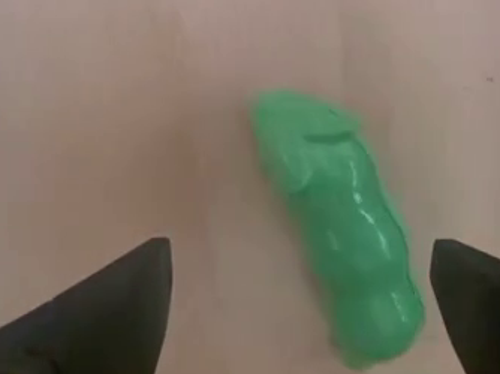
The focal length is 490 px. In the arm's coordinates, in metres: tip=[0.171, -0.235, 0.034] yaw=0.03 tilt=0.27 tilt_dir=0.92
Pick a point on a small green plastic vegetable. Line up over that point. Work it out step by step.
Small green plastic vegetable: at (315, 153)
Where the gripper would land: (258, 223)
Gap right in the picture ≈ 0.010 m
Gap up in the picture ≈ 0.024 m
Picture right, in the arm's axes = (cos(yaw), sin(yaw)) = (cos(0.03), sin(0.03)) = (1.000, 0.030)
Picture up, in the arm's axes = (-sin(yaw), cos(yaw)) = (-0.030, 1.000)
Move = gap right × picture right + gap up × picture up = 0.010 × (1.000, 0.030) + 0.024 × (-0.030, 1.000) = (0.009, 0.024) m
New position = tip + move = (0.171, -0.235) + (0.009, 0.024) = (0.180, -0.211) m
Distance to move = √(0.009² + 0.024²) = 0.026 m
Already lined up (within 0.02 m)? 0.026 ≥ 0.02, so no
